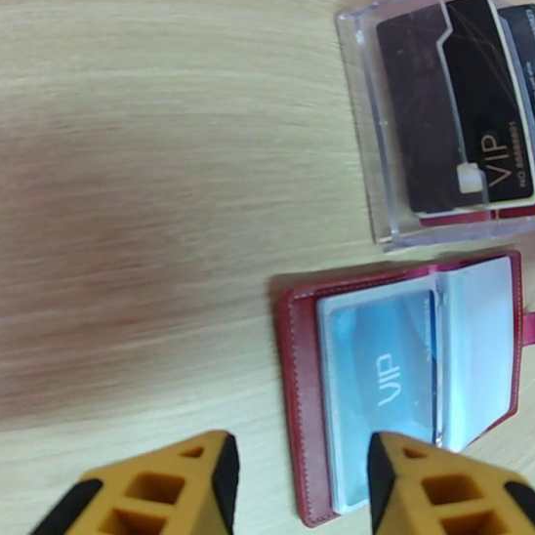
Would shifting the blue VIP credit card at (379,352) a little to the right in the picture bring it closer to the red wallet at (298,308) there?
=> no
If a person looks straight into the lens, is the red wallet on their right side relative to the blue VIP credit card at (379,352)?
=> yes
